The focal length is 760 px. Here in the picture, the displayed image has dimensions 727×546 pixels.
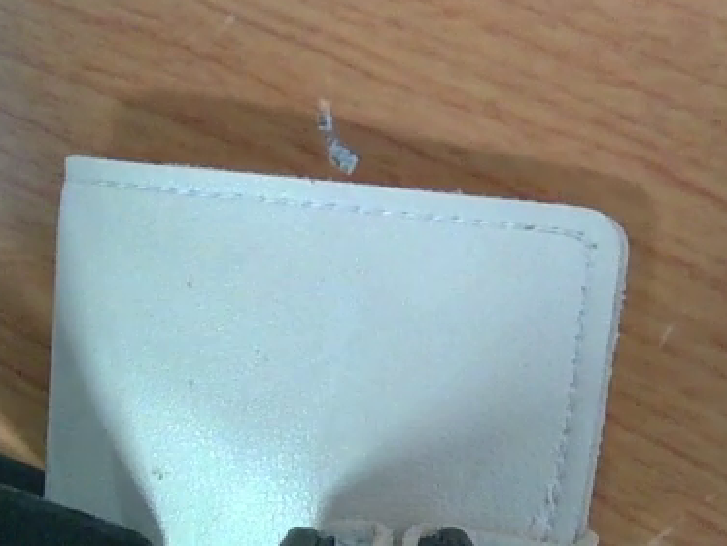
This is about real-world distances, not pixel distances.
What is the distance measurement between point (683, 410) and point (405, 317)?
38 millimetres

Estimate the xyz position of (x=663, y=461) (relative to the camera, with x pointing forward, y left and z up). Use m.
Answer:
(0.098, -0.039, -0.025)

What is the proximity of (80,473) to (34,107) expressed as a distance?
5.8 centimetres

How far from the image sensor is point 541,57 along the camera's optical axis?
0.327ft

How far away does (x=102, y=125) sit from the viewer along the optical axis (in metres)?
0.12

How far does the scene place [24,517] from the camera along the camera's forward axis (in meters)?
0.09

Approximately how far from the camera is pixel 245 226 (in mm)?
103

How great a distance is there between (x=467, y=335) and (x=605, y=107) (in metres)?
0.03

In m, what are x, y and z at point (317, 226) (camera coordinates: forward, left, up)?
(0.101, 0.006, 0.006)

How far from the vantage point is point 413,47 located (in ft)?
0.34

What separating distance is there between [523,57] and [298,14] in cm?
3.3

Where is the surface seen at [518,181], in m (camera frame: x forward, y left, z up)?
(0.101, -0.021, 0.012)

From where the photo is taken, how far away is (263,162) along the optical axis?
0.11 meters

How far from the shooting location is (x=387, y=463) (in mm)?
100

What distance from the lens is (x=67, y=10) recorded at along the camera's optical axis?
120 mm

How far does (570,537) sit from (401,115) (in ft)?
0.20

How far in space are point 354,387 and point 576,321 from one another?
0.03 m

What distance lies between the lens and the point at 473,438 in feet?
0.32
